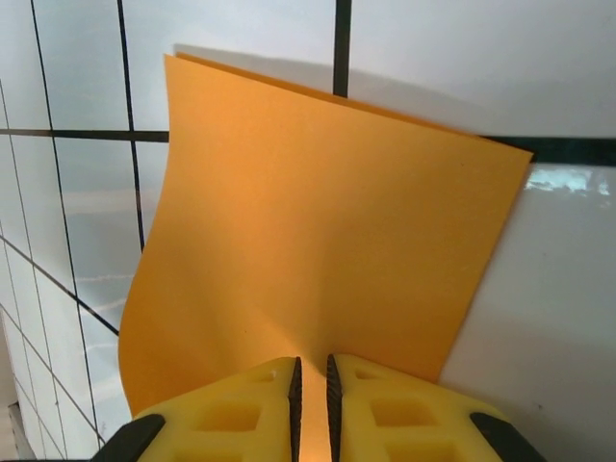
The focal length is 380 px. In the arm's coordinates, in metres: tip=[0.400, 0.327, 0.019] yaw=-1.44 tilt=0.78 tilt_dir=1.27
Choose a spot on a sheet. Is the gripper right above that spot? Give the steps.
Sheet: at (317, 231)
Going straight down, the gripper lands at: (323, 371)
Gap right in the picture ≈ 0.001 m
Gap up in the picture ≈ 0.036 m
Picture right, in the arm's axes = (cos(yaw), sin(yaw)) = (cos(-1.44), sin(-1.44)) = (0.130, -0.991)
Picture up, in the arm's axes = (-sin(yaw), cos(yaw)) = (0.991, 0.130)
Move = gap right × picture right + gap up × picture up = 0.001 × (0.130, -0.991) + 0.036 × (0.991, 0.130) = (0.036, 0.004) m
Target = tip + move = (0.400, 0.327) + (0.036, 0.004) = (0.436, 0.331) m
Distance to move = √(0.036² + 0.004²) = 0.036 m
Lined up (within 0.02 m)? 0.036 ≥ 0.02, so no
